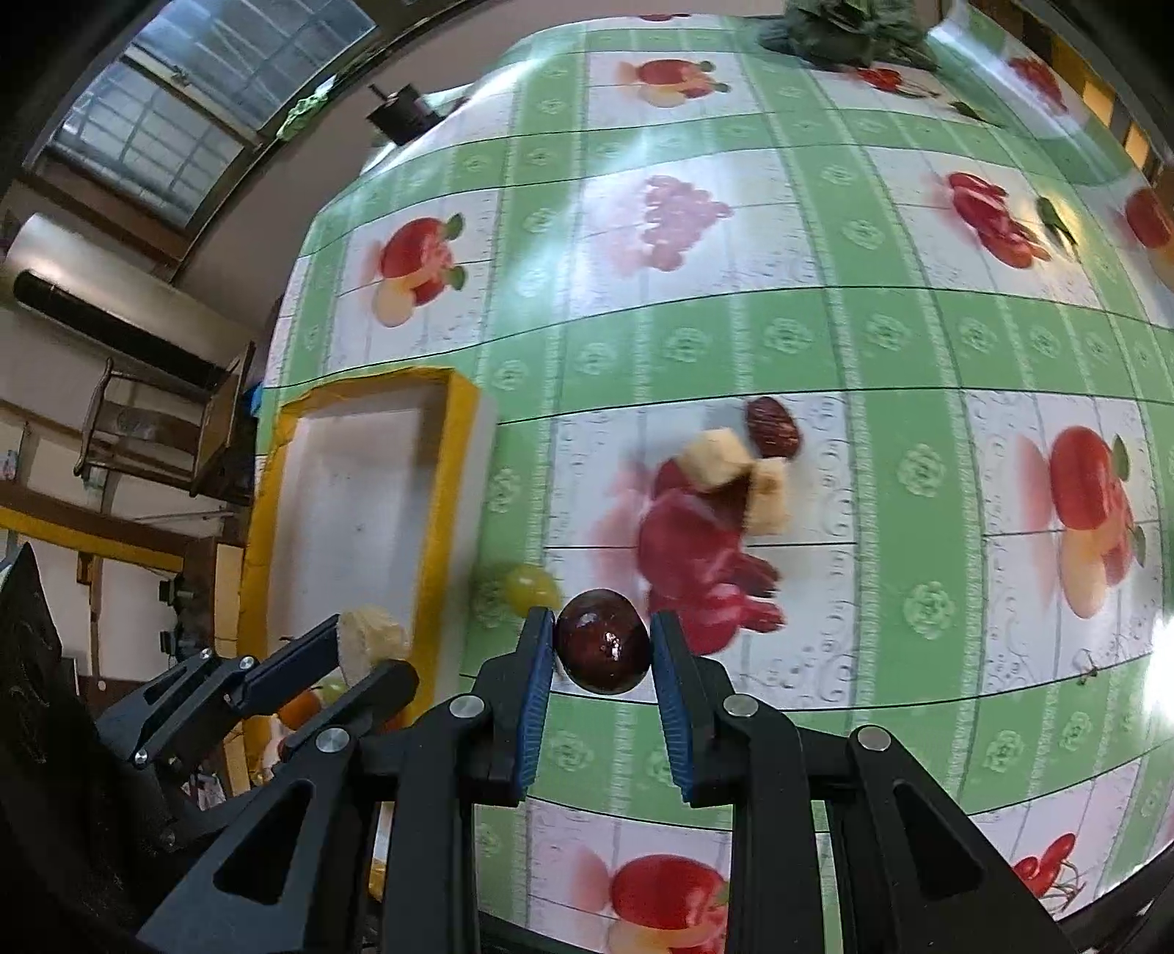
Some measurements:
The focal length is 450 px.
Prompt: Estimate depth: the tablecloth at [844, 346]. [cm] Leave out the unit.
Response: 17.9

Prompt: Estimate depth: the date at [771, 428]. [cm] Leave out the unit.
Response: 16.9

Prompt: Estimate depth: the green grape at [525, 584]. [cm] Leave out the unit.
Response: 19.3

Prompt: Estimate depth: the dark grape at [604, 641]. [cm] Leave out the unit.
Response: 10.7

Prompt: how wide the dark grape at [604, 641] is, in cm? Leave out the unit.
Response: 2.3

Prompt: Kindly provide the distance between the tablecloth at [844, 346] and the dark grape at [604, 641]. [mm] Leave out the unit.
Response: 172

